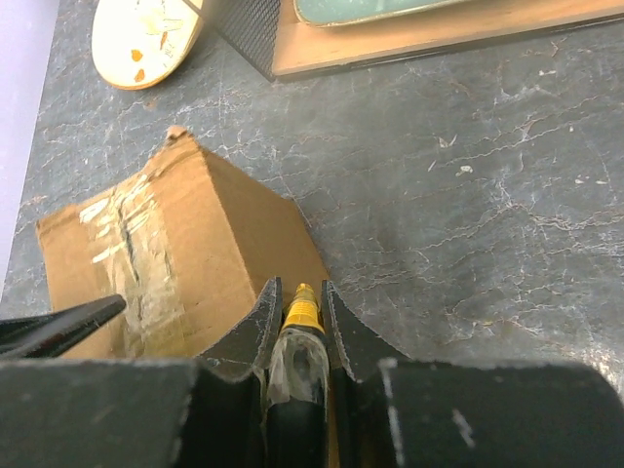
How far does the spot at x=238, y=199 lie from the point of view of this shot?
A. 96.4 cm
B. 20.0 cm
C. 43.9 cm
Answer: B.
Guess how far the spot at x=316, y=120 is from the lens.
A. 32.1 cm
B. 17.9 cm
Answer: A.
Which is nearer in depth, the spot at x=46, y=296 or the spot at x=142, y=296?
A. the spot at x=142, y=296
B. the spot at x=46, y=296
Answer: A.
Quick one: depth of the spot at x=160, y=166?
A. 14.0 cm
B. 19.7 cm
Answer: B.
